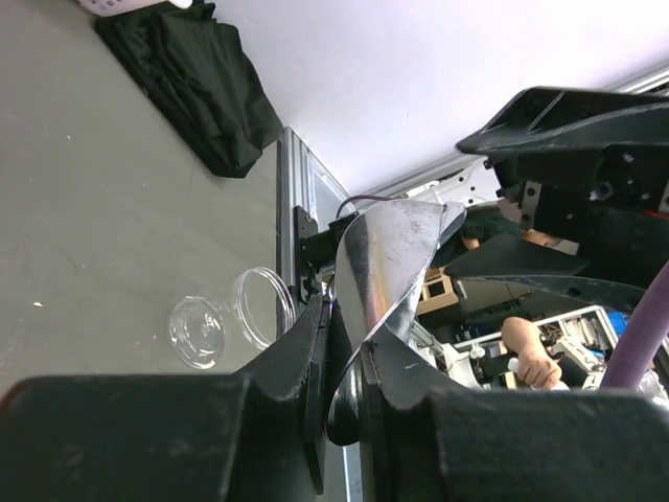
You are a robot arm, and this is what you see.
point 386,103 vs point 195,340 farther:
point 386,103
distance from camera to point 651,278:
9.4 inches
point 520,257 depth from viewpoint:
10.4 inches
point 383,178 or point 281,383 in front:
point 281,383
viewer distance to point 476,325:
163.7 inches
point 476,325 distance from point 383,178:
137.8 inches
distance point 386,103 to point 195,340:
24.8 inches
